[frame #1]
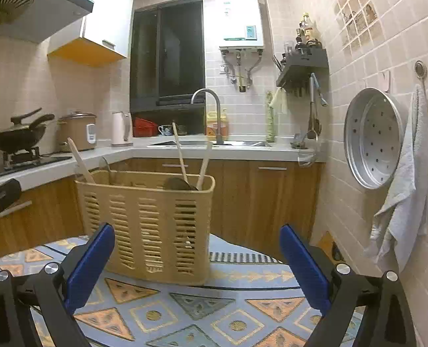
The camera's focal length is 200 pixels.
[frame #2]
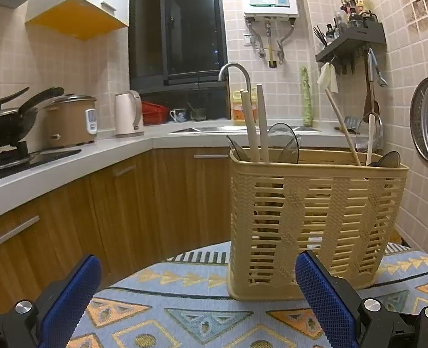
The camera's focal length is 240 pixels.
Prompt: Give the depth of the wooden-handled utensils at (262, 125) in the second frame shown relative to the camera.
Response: 18.4 centimeters

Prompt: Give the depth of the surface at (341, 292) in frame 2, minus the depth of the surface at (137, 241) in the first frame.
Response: -16.7 centimeters

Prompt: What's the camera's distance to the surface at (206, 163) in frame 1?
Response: 28.4 centimeters

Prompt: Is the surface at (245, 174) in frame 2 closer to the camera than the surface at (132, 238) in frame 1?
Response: yes

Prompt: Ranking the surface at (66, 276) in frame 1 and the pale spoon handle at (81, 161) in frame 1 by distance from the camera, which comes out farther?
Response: the pale spoon handle at (81, 161) in frame 1

